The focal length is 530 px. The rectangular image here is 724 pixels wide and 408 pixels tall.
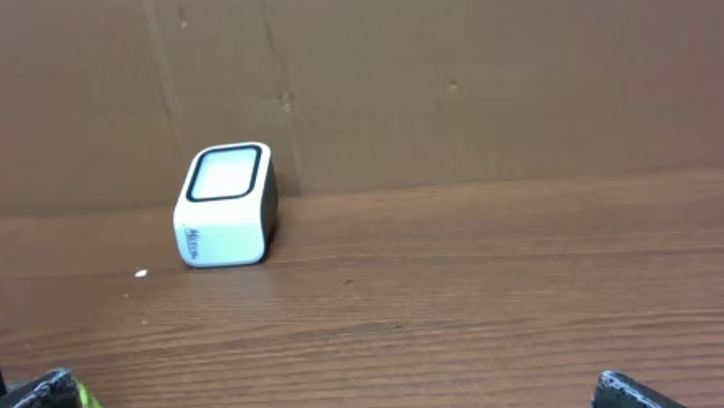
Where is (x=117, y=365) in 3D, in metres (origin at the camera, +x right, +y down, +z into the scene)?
(-0.193, 0.127, 0.402)

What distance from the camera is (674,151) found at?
1.928 feet

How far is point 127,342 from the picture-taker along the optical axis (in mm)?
427

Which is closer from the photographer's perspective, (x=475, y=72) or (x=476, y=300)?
(x=476, y=300)

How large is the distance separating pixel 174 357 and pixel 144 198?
0.348m

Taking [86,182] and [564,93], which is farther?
[86,182]

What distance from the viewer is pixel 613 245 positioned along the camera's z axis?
18.73 inches

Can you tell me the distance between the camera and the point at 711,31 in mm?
534

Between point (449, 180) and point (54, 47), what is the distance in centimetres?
50.4

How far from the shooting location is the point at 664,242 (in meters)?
0.469

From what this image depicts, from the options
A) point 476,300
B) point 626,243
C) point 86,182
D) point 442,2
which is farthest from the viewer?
point 86,182

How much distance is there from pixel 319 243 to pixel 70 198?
40.0 centimetres

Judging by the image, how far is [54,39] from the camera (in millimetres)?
611

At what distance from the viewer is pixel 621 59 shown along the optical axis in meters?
0.554

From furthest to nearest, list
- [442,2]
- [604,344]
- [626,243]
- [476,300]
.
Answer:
[442,2], [626,243], [476,300], [604,344]

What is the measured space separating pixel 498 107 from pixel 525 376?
0.329 metres

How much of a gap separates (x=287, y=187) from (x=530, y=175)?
291 mm

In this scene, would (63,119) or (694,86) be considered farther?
(63,119)

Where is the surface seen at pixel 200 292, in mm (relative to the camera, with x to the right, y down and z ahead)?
(-152, 83, 485)

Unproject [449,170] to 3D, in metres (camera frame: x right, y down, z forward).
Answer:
(0.102, -0.039, 0.627)

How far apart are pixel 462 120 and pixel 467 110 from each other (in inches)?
0.47

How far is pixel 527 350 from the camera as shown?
369 mm

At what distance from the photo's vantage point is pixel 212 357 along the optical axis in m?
0.398
